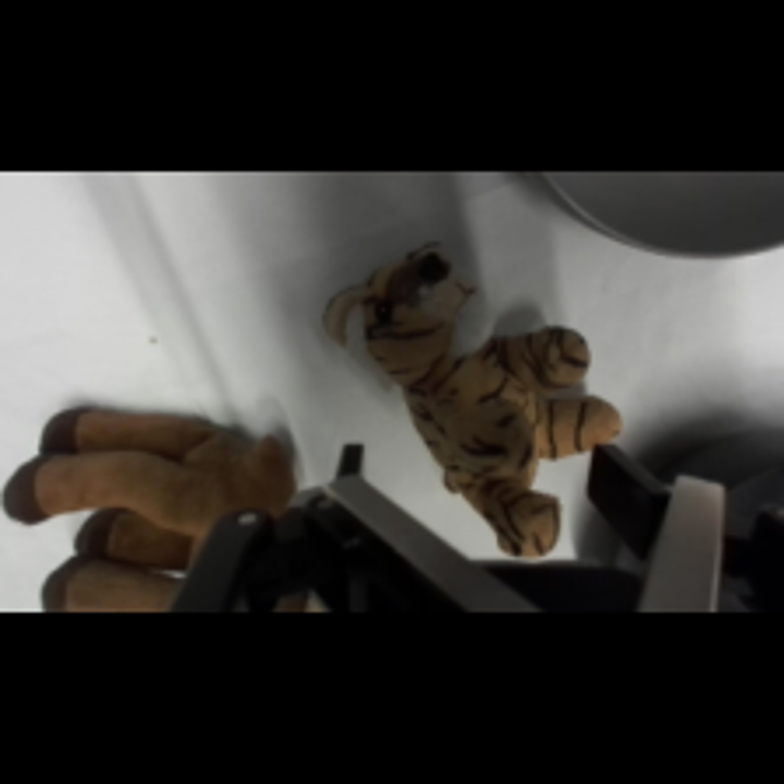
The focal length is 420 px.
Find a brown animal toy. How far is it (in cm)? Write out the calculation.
Location: (488, 418)
Edges: (424, 439), (565, 329)
Apparent span = sqrt((565 - 424)**2 + (439 - 329)**2) = 179 px
Physical span ~ 7.7 cm
Depth = focal length * physical span / apparent span = 420 * 7.7 / 179 = 18.1 cm
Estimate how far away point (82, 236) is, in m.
0.20
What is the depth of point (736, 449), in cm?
20.9
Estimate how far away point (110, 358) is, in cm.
22.0
